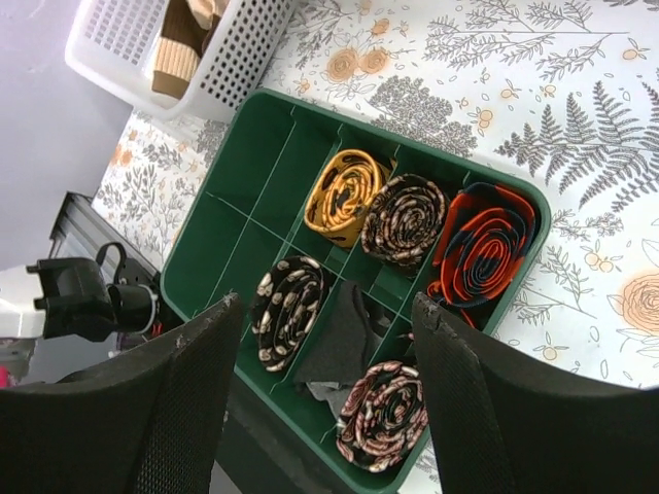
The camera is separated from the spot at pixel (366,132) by 0.32 m.
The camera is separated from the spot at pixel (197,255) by 0.44 m.
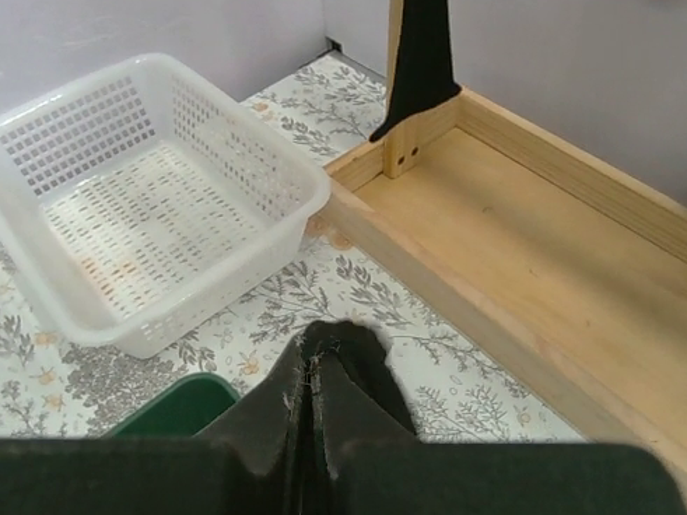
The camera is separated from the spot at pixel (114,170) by 0.67 m.
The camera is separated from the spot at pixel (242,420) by 0.09 m.
